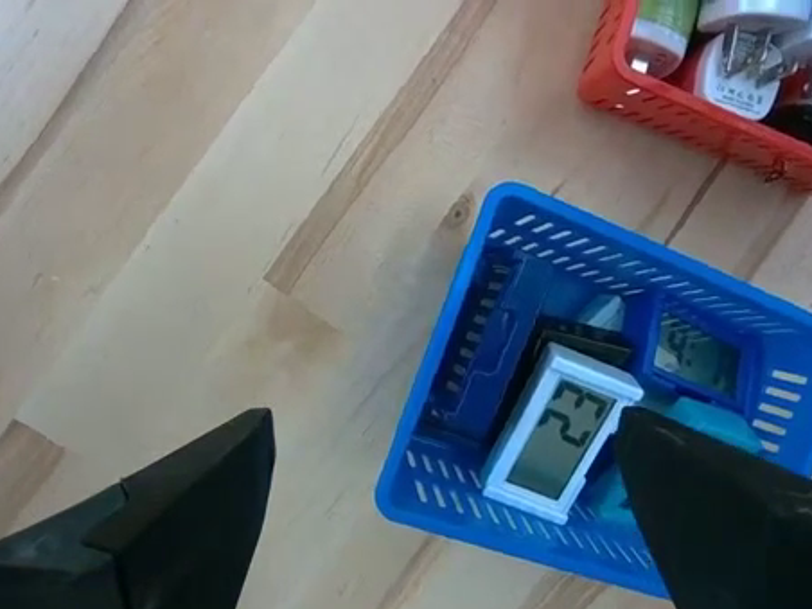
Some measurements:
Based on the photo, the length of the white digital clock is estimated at 6.4 centimeters.
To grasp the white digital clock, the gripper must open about 3.5 centimeters.
